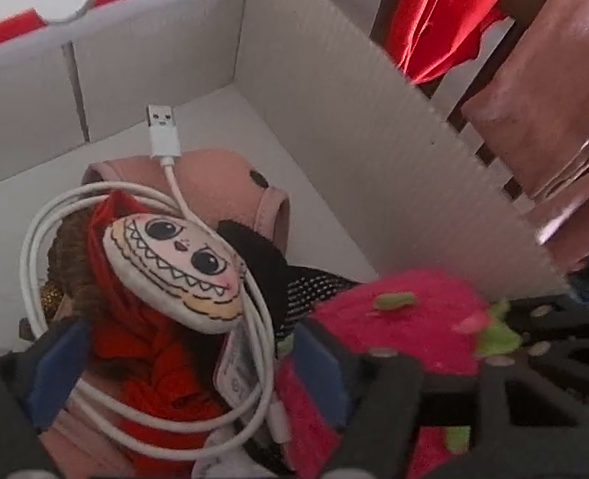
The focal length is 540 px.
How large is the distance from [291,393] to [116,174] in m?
0.119

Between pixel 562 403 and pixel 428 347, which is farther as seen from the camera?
pixel 428 347

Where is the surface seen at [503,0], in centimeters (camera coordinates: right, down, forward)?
(21.0, -22.0, 45.4)

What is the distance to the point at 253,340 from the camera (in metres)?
0.193

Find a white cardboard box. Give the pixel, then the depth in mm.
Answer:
(320,86), 244 mm

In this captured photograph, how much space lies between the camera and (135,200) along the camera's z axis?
0.196 metres

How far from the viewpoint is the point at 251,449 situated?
0.600 feet

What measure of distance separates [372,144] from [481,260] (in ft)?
0.228

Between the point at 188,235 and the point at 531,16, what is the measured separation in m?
0.431

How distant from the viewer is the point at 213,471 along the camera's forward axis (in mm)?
171

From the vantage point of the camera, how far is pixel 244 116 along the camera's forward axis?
30.2cm

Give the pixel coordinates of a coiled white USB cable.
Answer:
[165, 144]

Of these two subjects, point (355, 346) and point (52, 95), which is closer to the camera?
point (355, 346)

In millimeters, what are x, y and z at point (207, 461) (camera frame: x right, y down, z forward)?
(-27, 76, 171)

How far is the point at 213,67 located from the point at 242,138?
43 millimetres

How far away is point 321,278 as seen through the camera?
0.259 m

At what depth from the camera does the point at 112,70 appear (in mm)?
239

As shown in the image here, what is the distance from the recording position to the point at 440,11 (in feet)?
1.576

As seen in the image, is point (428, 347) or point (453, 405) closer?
point (453, 405)
